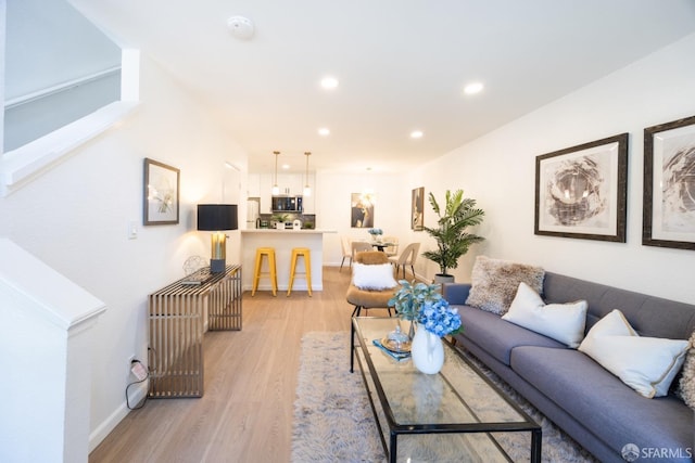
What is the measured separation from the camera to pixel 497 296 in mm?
2723

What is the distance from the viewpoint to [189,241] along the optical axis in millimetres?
2879

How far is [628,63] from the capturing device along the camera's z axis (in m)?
2.20

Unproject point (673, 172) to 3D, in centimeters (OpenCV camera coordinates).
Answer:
(213, -38, 192)

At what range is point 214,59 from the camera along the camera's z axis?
218 cm

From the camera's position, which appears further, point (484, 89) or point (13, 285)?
point (484, 89)

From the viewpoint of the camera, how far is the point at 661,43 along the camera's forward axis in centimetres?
196

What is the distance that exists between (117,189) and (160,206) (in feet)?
1.52

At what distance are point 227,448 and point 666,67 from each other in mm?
3703

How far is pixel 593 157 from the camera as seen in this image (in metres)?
2.49

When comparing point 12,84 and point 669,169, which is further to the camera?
point 12,84

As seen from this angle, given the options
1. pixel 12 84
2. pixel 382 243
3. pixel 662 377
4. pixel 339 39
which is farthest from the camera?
pixel 382 243

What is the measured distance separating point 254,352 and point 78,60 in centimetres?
312

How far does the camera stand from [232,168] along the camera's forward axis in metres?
4.48

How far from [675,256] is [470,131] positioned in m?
2.54

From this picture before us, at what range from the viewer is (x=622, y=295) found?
80.2 inches

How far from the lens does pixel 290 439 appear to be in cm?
174

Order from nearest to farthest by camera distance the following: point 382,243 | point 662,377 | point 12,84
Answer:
1. point 662,377
2. point 12,84
3. point 382,243

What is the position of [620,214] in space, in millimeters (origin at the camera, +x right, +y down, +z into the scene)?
(2091, -133, 2260)

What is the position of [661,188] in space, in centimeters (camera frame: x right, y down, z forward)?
(212, -29, 199)

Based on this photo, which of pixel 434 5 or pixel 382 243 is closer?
pixel 434 5

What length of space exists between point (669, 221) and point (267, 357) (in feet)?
10.6

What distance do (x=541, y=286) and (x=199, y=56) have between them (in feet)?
11.1
